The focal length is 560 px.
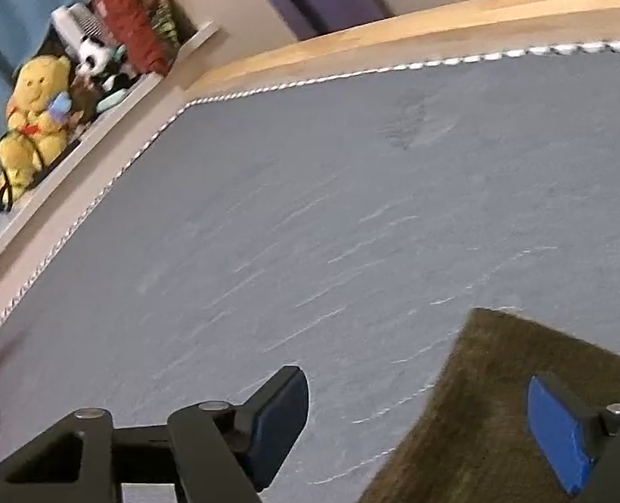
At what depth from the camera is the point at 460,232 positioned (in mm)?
447

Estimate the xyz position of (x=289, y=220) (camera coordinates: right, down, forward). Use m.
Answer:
(-0.024, -0.036, 0.660)

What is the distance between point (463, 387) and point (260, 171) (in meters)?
0.59

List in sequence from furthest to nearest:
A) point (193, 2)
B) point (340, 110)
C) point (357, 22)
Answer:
point (193, 2) > point (357, 22) > point (340, 110)

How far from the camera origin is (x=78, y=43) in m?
1.61

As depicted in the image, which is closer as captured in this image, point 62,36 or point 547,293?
point 547,293

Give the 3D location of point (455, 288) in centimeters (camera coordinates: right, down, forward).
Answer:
(10.7, 2.7, 40.7)

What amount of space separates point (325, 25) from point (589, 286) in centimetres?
104.7

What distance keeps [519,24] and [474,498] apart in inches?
19.86

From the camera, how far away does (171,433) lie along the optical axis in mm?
91

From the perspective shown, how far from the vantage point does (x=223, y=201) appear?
84.6 centimetres

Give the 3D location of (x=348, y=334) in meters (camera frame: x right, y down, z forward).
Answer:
(0.030, 0.067, 0.453)

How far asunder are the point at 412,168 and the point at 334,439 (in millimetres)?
297

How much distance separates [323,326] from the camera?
0.48 m

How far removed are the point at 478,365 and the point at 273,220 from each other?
417mm

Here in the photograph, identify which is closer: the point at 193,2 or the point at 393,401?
the point at 393,401

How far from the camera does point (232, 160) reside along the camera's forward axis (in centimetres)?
95.0

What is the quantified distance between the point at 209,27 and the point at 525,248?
1325mm

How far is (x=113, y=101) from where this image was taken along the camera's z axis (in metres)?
1.48

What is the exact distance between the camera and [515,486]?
0.835 feet

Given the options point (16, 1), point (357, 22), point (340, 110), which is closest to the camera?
point (340, 110)

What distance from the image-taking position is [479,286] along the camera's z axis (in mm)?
390

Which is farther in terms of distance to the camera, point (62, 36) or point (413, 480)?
point (62, 36)
